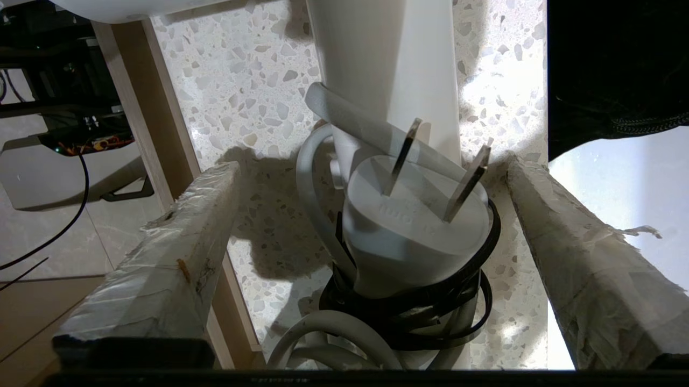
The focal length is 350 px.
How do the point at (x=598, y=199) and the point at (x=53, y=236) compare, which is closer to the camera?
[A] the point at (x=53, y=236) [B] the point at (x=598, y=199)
[B] the point at (x=598, y=199)
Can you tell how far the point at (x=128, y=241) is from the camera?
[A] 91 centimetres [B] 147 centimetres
[A] 91 centimetres
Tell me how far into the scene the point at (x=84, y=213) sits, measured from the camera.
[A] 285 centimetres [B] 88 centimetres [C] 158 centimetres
[B] 88 centimetres
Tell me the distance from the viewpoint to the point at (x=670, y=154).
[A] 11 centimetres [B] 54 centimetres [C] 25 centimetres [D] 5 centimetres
[C] 25 centimetres
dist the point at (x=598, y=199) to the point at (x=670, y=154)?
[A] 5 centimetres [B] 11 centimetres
[A] 5 centimetres
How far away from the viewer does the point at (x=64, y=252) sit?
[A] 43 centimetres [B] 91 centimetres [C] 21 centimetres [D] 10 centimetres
[B] 91 centimetres
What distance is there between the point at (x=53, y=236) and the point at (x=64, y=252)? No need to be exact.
5 centimetres.
